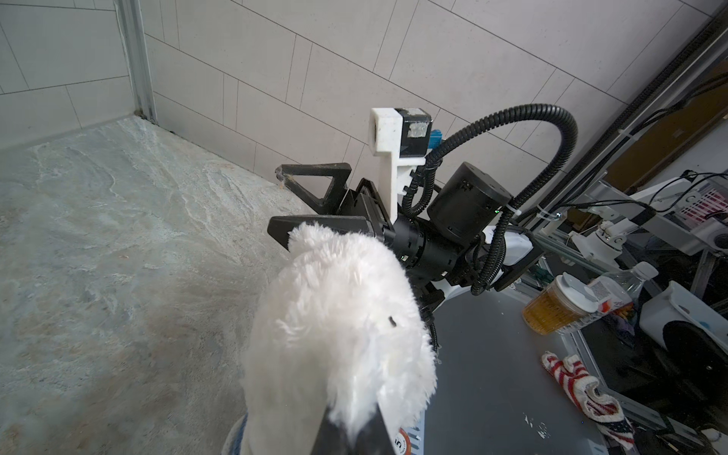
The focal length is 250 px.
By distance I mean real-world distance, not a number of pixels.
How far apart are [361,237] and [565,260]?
124.0 centimetres

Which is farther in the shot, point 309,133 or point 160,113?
point 160,113

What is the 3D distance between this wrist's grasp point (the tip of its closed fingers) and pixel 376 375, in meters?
0.020

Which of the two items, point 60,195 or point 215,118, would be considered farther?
point 215,118

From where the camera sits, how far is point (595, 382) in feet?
1.654

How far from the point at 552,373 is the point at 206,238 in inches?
30.16

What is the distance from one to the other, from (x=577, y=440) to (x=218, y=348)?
655 millimetres

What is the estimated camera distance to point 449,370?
0.477 meters

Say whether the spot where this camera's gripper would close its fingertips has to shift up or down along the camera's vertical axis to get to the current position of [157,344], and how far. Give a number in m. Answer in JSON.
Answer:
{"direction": "down", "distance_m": 0.079}

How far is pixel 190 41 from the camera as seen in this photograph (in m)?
0.585

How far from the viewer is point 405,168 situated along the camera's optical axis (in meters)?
0.225

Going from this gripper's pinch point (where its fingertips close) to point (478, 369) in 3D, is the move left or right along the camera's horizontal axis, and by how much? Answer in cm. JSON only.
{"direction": "right", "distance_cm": 25.1}

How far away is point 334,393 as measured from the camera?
0.074 metres

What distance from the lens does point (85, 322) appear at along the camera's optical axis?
0.336 metres

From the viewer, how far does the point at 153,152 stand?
0.589 m

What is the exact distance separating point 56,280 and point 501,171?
2.719 ft

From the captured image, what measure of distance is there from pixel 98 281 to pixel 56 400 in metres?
0.152

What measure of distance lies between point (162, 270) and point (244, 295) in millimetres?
134

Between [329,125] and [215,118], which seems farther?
[215,118]

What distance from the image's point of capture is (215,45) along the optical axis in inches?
22.79

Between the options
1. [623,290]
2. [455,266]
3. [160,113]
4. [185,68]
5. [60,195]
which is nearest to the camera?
[455,266]

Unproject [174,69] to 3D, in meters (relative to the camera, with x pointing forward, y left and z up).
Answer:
(0.629, 0.436, 0.400)

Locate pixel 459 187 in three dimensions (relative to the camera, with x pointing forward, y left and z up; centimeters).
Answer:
(23.8, -10.1, 4.8)

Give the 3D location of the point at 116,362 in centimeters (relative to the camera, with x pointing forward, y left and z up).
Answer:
(32.1, 29.6, -14.1)

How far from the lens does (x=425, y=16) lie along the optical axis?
469 millimetres

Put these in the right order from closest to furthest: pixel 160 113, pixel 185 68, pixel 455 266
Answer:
pixel 455 266
pixel 185 68
pixel 160 113

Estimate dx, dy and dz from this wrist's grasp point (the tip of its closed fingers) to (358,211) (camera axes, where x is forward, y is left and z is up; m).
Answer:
(0.151, -0.007, 0.078)
